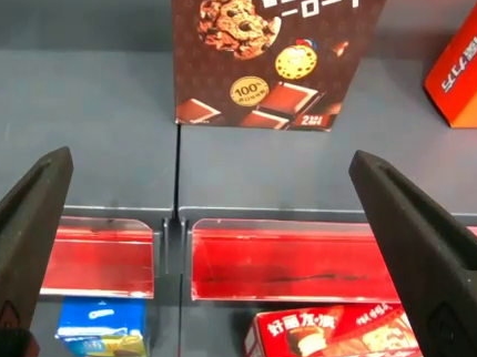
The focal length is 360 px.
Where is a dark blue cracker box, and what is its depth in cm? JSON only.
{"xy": [102, 330], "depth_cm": 42.1}
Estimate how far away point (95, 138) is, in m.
0.21
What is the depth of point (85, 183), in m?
0.19
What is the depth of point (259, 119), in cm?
21.2
